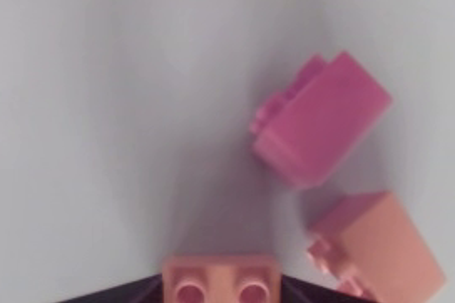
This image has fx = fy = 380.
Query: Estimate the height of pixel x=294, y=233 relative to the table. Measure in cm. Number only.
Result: 0
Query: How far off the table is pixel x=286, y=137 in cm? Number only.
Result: 3
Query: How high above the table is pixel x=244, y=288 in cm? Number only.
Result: 2
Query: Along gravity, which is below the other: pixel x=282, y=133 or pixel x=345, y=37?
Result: pixel x=345, y=37
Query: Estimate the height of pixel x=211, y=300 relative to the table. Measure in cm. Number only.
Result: 2
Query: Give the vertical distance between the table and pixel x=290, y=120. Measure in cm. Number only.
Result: 3
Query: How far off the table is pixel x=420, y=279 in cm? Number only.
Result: 3
